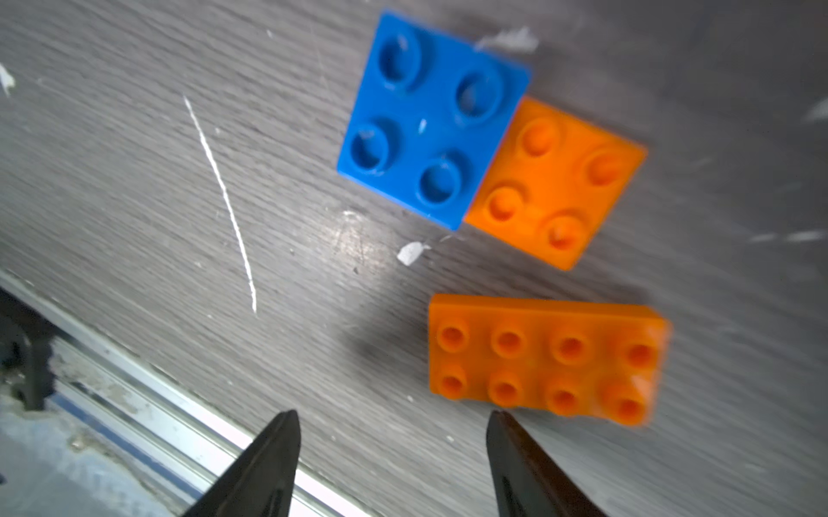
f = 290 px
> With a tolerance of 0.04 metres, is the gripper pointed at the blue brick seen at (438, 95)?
Nope
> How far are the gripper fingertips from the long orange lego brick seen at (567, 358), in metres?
0.054 metres
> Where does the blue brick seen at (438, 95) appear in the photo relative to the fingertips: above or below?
Above
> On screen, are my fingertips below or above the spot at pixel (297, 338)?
Below
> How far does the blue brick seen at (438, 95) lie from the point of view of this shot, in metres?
0.058 metres
